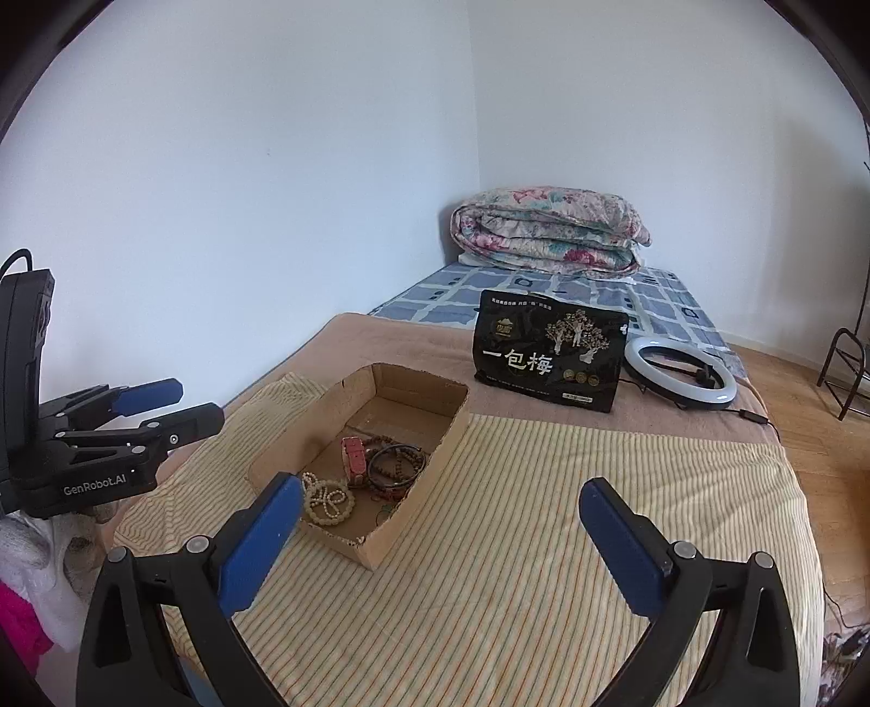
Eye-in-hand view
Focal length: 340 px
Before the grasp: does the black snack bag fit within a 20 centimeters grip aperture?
Yes
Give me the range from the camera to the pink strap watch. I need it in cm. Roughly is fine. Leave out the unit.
34
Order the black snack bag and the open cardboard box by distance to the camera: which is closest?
open cardboard box
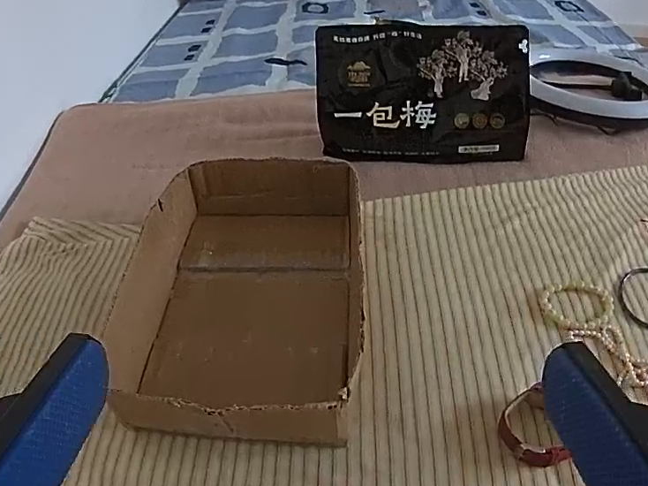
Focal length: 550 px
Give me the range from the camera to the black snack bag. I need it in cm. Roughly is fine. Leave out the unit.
58
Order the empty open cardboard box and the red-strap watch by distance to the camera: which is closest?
red-strap watch
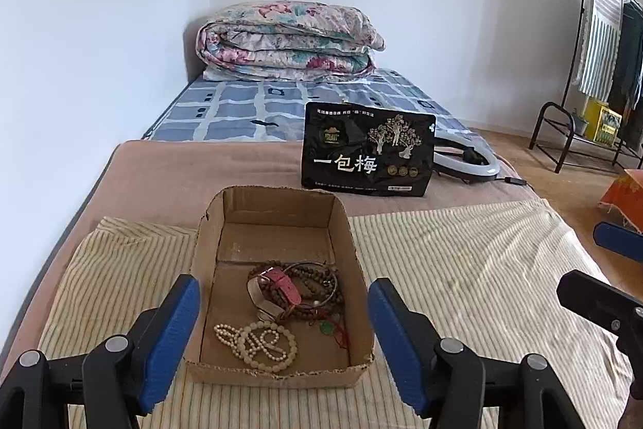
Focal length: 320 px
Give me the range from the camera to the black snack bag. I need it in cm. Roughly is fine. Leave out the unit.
53
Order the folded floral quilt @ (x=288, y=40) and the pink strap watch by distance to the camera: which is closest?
pink strap watch
